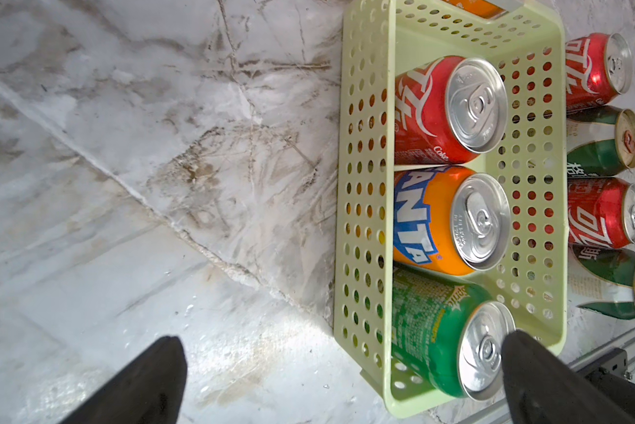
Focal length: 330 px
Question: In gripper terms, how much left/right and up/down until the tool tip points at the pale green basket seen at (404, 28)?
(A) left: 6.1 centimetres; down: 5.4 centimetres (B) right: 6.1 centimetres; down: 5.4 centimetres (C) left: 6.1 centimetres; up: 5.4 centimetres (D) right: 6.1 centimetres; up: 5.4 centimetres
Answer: (D) right: 6.1 centimetres; up: 5.4 centimetres

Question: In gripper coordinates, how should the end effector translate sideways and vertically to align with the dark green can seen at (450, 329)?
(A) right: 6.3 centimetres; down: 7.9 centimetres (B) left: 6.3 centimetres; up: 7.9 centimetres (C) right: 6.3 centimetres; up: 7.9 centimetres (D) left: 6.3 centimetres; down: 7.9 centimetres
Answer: (A) right: 6.3 centimetres; down: 7.9 centimetres

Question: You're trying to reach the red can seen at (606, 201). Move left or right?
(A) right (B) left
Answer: (A) right

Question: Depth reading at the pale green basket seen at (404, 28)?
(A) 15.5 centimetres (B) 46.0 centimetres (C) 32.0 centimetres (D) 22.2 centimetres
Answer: (C) 32.0 centimetres

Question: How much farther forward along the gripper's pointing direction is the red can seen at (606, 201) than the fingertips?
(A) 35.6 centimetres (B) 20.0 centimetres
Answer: (B) 20.0 centimetres

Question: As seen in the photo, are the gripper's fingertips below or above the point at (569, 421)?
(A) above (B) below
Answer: (A) above

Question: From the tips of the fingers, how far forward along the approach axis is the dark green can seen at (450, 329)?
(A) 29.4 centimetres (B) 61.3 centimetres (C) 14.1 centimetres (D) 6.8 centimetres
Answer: (D) 6.8 centimetres

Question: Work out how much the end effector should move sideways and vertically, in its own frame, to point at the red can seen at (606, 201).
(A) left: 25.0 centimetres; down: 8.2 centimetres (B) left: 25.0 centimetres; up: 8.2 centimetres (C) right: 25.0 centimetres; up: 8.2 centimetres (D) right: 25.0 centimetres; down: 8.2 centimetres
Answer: (D) right: 25.0 centimetres; down: 8.2 centimetres

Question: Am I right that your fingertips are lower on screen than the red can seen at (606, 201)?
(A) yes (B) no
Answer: (A) yes

